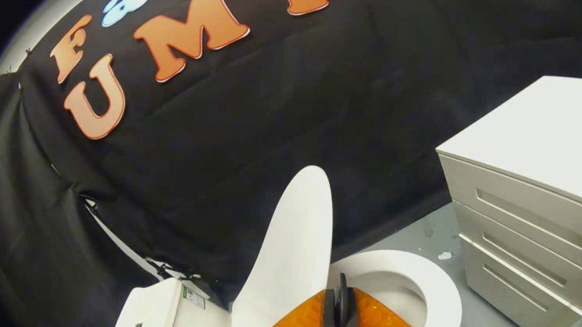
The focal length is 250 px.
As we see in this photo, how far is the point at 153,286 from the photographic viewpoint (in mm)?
575

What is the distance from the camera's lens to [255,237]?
1.36 meters

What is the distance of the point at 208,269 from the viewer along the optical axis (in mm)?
1509

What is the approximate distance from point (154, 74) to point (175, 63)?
0.359 feet

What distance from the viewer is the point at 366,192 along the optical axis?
4.317ft

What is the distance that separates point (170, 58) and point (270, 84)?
0.47 m

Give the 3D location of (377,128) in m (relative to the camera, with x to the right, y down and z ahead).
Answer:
(0.411, -0.201, 1.155)

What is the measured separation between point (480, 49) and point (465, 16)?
0.762 feet

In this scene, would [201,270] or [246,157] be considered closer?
[246,157]

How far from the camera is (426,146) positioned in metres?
1.22

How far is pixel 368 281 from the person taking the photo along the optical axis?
2.015ft

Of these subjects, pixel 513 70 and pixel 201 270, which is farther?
pixel 201 270

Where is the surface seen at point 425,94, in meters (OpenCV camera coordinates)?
(0.652, -0.420, 1.091)

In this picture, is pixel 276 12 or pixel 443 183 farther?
pixel 443 183

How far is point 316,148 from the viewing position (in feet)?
3.83

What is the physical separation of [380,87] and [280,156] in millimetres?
592

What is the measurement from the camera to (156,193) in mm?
1160

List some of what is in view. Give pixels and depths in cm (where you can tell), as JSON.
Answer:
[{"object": "seat", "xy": [437, 289], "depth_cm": 40.9}, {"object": "toilet lid", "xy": [288, 250]}]
